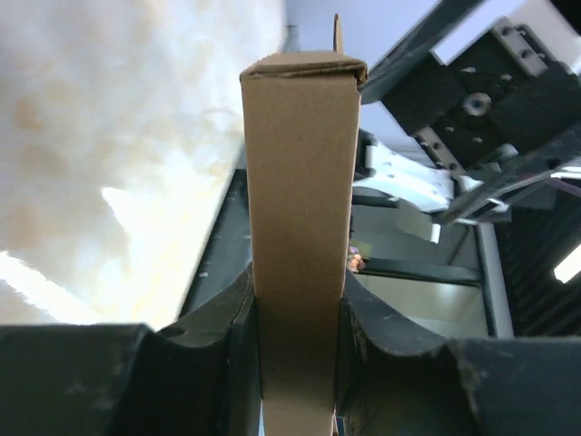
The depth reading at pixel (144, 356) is 0.04 m.
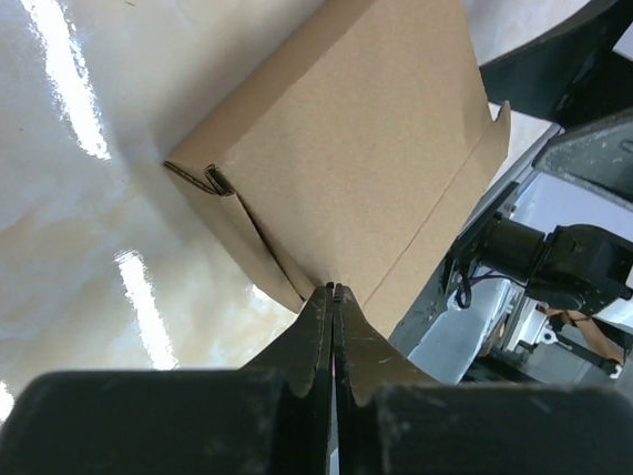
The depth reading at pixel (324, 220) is 0.14 m.
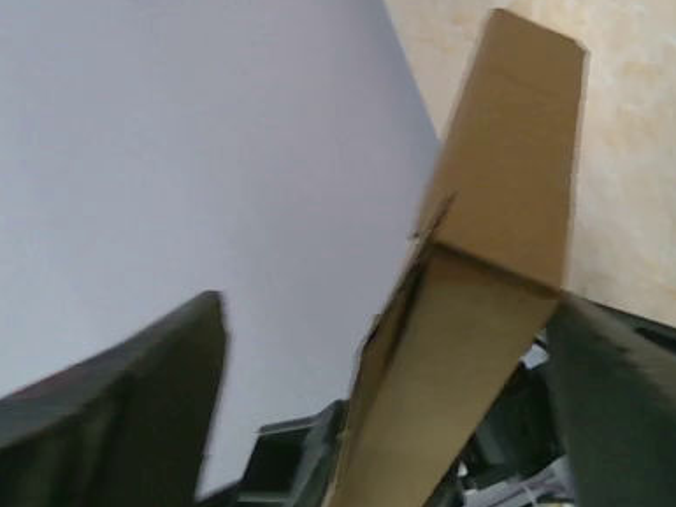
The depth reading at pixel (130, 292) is 0.83 m.
